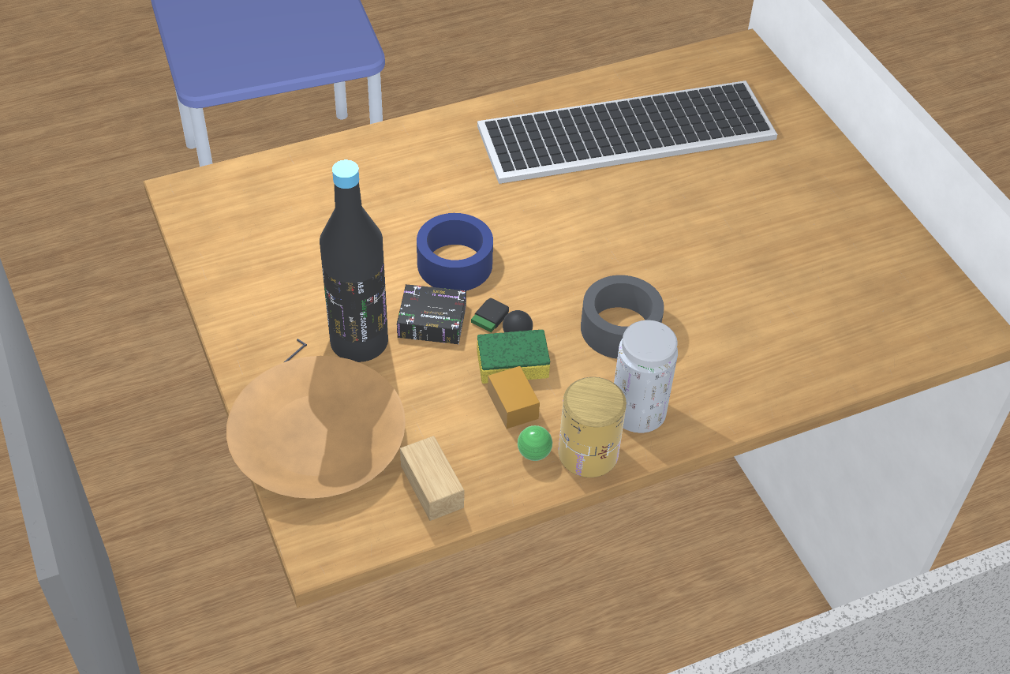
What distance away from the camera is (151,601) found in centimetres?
255.7

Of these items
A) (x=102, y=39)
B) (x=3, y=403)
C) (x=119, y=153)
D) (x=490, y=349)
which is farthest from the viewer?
(x=102, y=39)

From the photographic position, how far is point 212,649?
2.498 m

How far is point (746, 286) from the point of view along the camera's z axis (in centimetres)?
187.5

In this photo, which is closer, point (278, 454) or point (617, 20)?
point (278, 454)

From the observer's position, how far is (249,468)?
64.22 inches

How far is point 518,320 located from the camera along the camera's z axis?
1.772 m

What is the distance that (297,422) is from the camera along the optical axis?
1698 mm

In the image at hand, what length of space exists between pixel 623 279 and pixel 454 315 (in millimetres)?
229

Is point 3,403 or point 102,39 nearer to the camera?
point 3,403

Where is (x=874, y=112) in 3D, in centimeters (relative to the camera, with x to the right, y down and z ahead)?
(53.9, -32.7, 199.6)

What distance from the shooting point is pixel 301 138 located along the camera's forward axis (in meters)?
3.410

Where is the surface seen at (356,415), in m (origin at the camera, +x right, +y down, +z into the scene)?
(-0.185, 0.098, 1.707)

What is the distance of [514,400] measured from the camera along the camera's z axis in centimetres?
169.2

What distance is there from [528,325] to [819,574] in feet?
3.612

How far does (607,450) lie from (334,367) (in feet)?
1.211

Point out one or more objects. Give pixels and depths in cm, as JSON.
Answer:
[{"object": "can", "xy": [591, 426], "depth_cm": 158.0}, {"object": "block", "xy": [432, 477], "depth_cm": 160.8}]

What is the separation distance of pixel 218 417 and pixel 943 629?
1.809m
